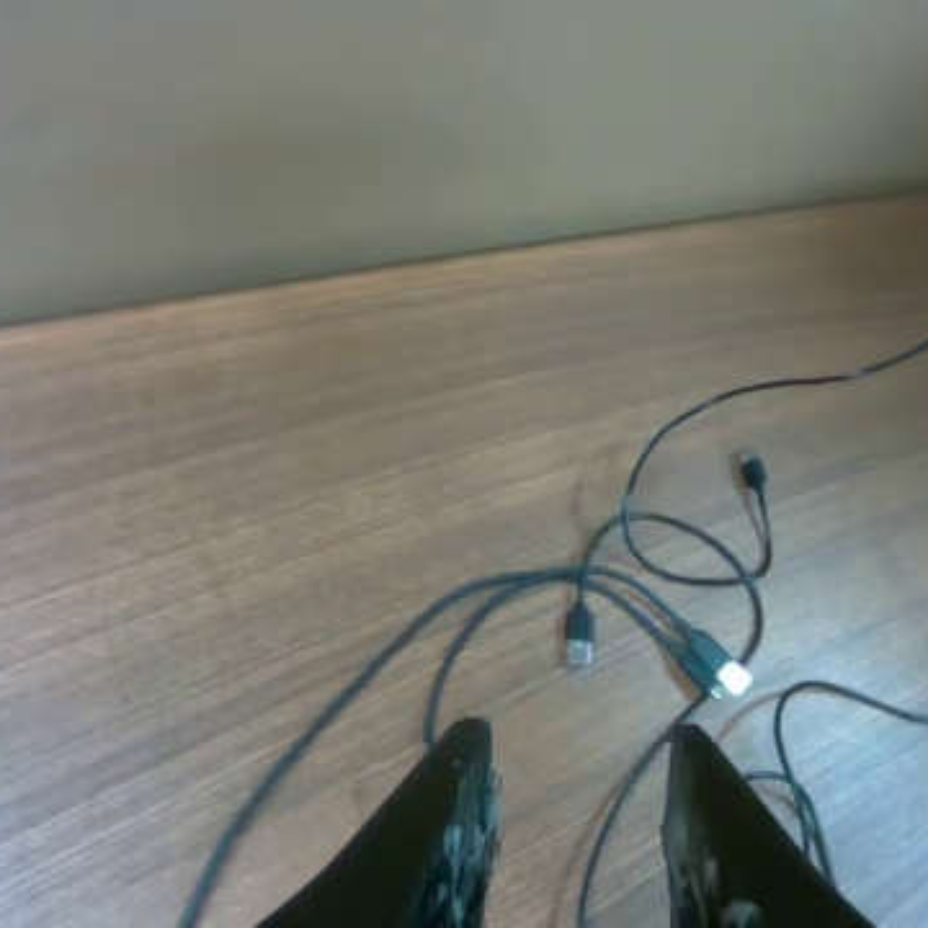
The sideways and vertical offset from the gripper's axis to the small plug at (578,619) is 0.006 m left and 0.205 m down.
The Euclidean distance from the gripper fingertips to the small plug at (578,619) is 0.366 m.
